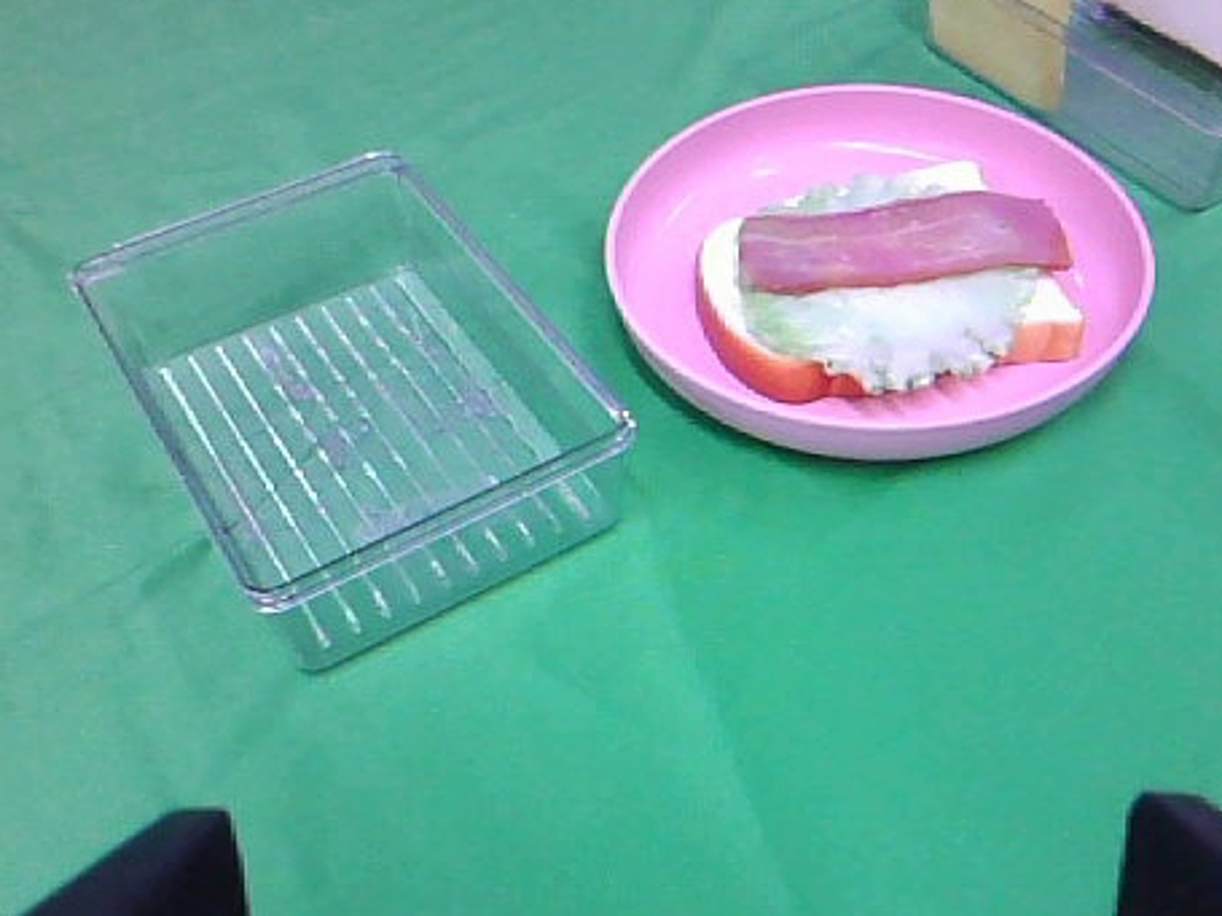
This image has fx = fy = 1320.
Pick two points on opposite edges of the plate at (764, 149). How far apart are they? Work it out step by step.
Actual size ≈ 20.7 cm
Opposite edges: (608, 271), (1153, 271)
Size in pixels = 1153 - 608 = 545 px
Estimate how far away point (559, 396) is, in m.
0.471
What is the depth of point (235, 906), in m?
0.118
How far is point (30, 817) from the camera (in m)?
0.398
